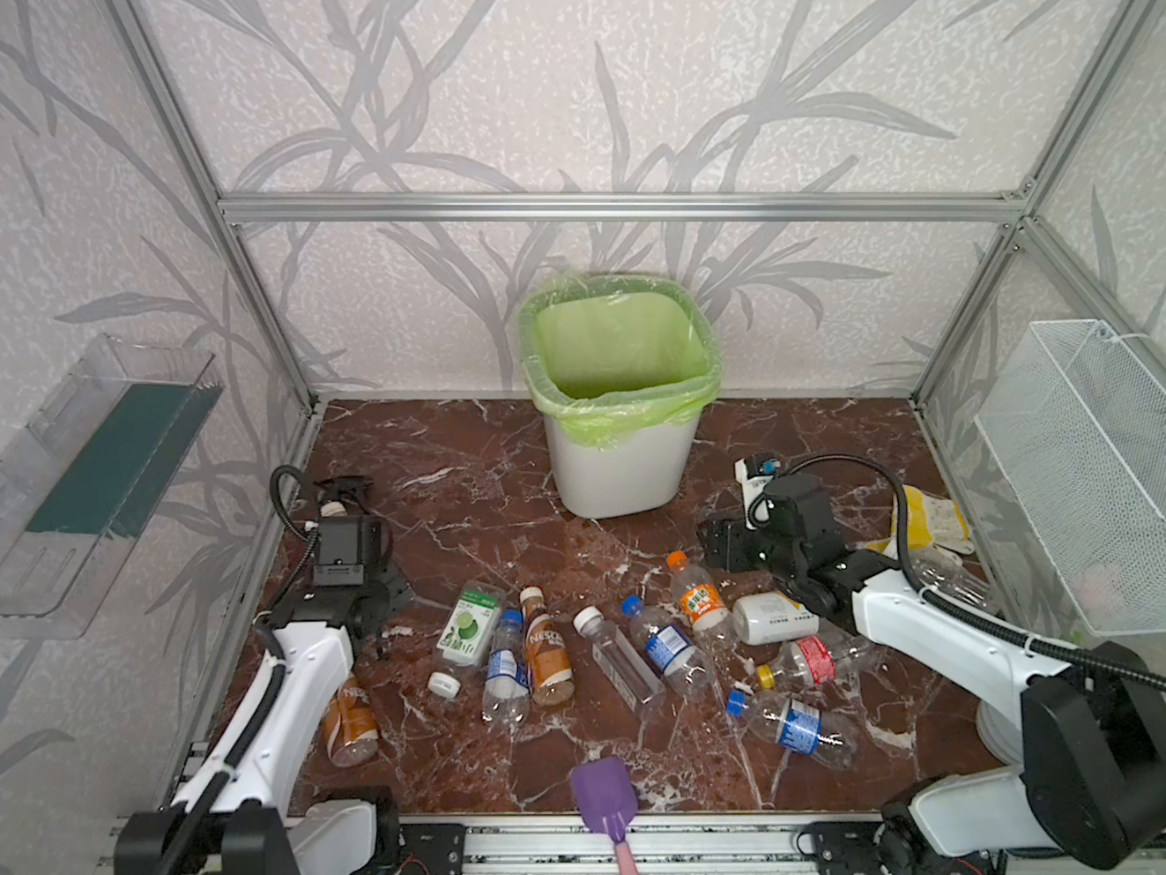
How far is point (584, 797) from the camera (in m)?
0.790
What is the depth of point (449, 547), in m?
1.033
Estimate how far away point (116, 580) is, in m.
0.621
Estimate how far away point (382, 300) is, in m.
1.123
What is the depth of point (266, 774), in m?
0.440
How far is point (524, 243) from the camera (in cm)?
104.3
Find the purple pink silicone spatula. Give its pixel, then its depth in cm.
(605, 790), 79.3 cm
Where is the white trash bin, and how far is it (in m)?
(627, 476), 1.035 m
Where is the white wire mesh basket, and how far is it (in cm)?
(1148, 528), 63.9 cm
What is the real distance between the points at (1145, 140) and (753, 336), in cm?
57.3
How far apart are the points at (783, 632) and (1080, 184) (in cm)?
74.2
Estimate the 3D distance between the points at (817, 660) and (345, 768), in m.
0.617
